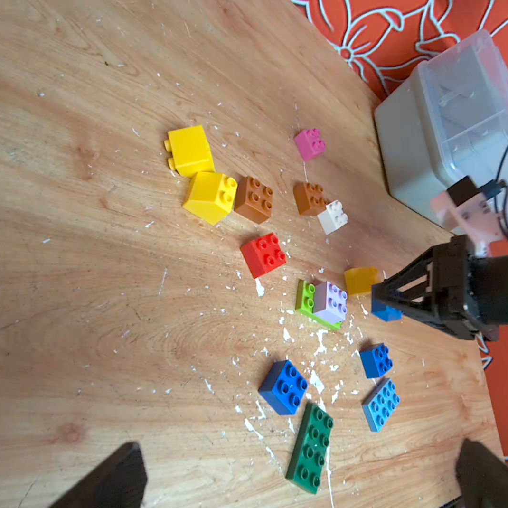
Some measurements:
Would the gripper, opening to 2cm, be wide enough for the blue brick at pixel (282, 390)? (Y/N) N
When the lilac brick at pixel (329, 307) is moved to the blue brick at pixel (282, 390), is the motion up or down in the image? down
